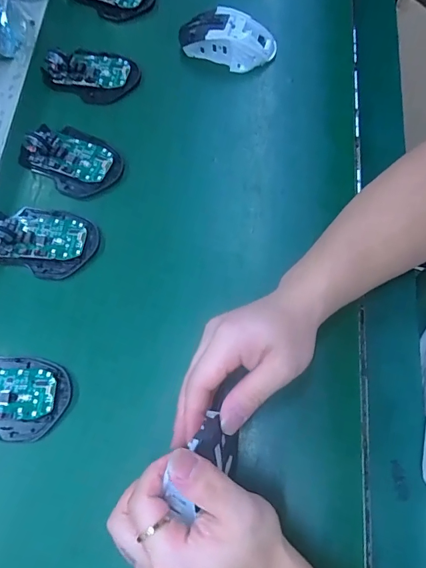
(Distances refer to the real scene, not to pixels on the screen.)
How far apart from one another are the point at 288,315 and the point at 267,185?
0.189m

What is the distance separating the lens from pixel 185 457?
239mm

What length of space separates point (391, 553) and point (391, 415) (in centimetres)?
10.9

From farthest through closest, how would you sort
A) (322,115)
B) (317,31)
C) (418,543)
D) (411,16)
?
(411,16) → (317,31) → (322,115) → (418,543)

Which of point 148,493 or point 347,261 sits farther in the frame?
point 347,261

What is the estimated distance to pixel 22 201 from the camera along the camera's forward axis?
0.464 m

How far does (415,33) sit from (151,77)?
403 millimetres

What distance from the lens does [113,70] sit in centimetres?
50.6

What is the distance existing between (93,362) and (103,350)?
0.015m

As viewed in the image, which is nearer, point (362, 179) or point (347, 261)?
point (347, 261)

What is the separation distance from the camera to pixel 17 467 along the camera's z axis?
1.216 ft

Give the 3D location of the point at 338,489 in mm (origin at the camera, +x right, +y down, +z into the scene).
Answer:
(110, 180, 340)

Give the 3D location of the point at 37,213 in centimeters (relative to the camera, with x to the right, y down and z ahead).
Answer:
(-18.6, -7.5, 45.5)

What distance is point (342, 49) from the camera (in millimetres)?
503

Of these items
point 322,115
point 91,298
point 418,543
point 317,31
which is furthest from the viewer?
point 317,31

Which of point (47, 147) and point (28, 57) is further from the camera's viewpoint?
point (28, 57)

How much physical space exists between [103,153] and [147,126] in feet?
0.207

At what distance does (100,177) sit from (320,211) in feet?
0.790

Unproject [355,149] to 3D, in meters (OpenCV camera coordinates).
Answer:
(0.162, -0.151, 0.449)

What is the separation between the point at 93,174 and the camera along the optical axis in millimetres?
458

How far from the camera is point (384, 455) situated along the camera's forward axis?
1.100 feet

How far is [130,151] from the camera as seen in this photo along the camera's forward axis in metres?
0.471

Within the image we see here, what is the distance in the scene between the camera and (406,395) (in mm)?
361
